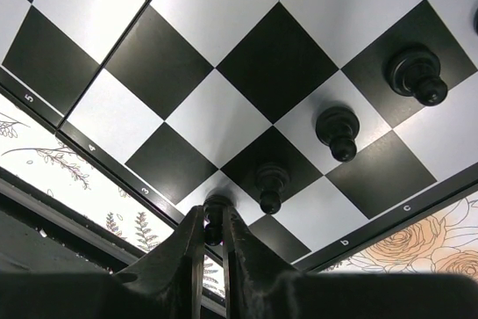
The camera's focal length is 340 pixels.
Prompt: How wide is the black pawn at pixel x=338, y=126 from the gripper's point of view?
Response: 14 mm.

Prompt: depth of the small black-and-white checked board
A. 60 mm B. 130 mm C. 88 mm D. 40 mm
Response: B. 130 mm

